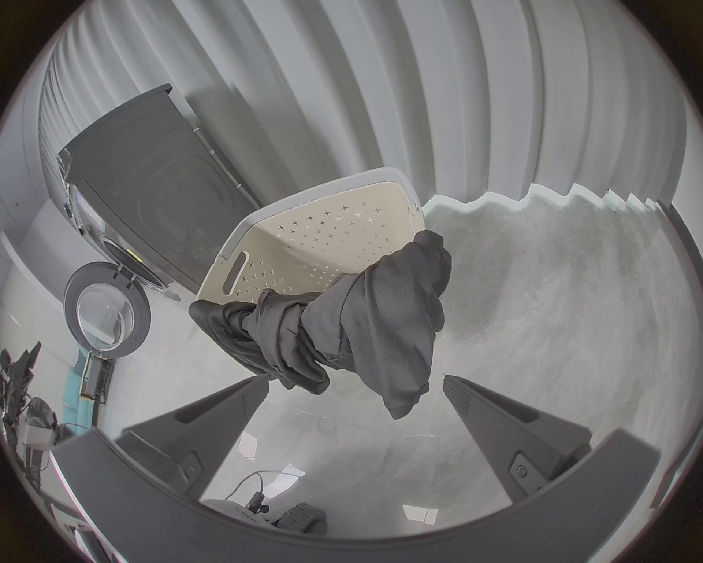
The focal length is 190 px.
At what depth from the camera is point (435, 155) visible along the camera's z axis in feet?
1.844

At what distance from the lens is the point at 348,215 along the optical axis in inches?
14.84

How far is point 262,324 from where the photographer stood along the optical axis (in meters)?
0.215

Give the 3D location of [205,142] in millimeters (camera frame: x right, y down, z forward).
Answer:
(-482, -459, 440)

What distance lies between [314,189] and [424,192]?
1.645 ft

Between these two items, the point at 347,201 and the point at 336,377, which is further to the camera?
the point at 336,377

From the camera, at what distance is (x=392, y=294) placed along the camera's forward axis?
0.144 meters

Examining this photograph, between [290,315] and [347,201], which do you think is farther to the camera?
[347,201]

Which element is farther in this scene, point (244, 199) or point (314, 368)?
point (244, 199)

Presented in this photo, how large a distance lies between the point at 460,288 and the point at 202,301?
0.600 meters

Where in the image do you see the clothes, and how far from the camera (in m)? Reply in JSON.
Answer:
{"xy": [365, 322], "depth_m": 0.149}

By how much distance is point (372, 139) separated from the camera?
0.557 m

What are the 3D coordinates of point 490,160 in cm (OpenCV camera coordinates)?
(49.5, -43.2, 51.6)

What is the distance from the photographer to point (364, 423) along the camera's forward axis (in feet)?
1.269

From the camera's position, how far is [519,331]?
36.8cm

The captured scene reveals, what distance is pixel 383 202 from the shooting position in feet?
1.103

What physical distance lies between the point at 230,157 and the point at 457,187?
0.865 m

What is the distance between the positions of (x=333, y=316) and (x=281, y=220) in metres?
0.326
